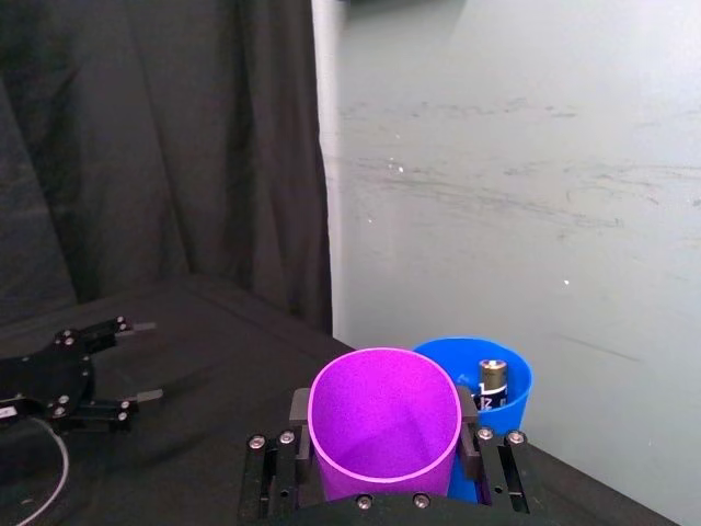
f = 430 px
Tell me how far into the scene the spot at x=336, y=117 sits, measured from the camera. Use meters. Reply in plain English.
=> The estimated depth of the spot at x=336, y=117 from the camera is 0.897 meters.
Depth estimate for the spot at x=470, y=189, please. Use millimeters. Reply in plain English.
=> The estimated depth of the spot at x=470, y=189 from the camera is 713 millimeters.
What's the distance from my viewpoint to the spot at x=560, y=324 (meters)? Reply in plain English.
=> The spot at x=560, y=324 sits 0.663 meters from the camera.
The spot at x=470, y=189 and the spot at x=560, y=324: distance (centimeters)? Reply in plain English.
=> The distance from the spot at x=470, y=189 to the spot at x=560, y=324 is 25.7 centimeters.
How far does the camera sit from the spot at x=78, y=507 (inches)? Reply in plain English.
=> From where the picture was taken, the spot at x=78, y=507 is about 14.1 inches away.
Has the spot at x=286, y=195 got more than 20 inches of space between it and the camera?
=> yes
